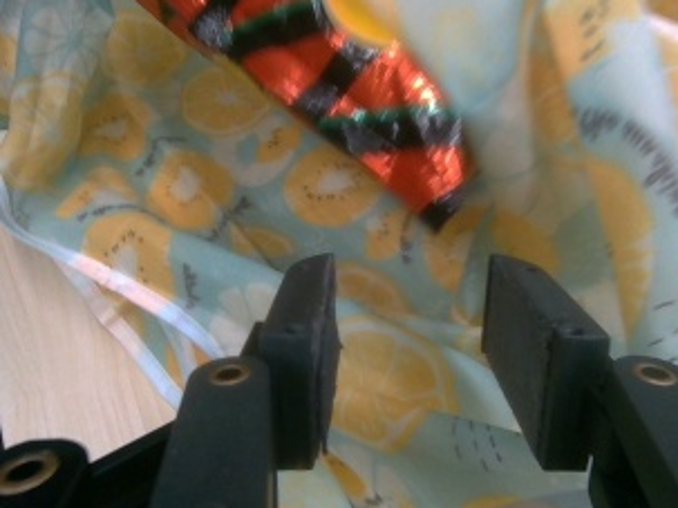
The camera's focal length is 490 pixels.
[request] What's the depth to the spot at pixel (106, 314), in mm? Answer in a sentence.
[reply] Along the camera's viewing axis, the spot at pixel (106, 314) is 212 mm out.
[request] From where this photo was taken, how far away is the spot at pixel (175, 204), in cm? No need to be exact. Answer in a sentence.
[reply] The camera sees the spot at pixel (175, 204) at a depth of 23 cm.
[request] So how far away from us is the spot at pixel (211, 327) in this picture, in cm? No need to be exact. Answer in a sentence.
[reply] In camera coordinates, the spot at pixel (211, 327) has a depth of 18 cm.
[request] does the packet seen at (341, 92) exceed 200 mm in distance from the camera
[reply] No.
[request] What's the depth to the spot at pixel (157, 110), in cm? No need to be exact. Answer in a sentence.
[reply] The spot at pixel (157, 110) lies at roughly 25 cm from the camera.
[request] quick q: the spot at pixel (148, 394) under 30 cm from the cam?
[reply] Yes.
